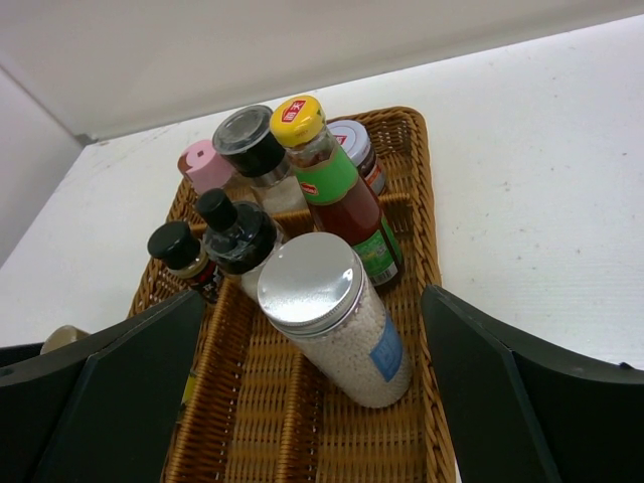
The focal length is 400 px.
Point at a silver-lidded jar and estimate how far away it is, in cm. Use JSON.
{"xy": [316, 292], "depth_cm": 20.4}
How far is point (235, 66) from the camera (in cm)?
64.0
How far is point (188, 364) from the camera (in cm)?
13.2
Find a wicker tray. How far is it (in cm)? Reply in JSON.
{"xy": [267, 420], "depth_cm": 33.1}
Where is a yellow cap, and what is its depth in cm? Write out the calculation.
Position in the image: (298, 120)
Edges: (274, 135), (320, 106)
Size in the image = sqrt((320 - 274)**2 + (135 - 106)**2) = 54 px
Real size ~ 3.2 cm
Depth = focal length * real size / size in the image = 400 * 3.2 / 54 = 23.7 cm
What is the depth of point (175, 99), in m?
0.719
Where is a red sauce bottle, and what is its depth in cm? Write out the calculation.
Position in the image: (345, 208)
Edges: (310, 211), (362, 178)
Size in the image = sqrt((362 - 310)**2 + (211 - 178)**2) = 62 px
Real size ~ 4.2 cm
Depth = focal length * real size / size in the image = 400 * 4.2 / 62 = 27.1 cm
